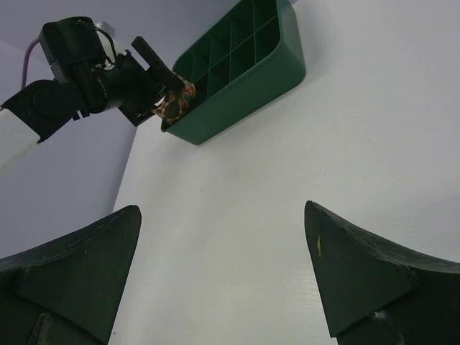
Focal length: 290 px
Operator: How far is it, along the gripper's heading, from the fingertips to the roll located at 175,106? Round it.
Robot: around 36 centimetres
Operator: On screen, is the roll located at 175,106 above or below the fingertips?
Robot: above
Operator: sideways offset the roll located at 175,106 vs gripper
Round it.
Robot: left by 10 centimetres
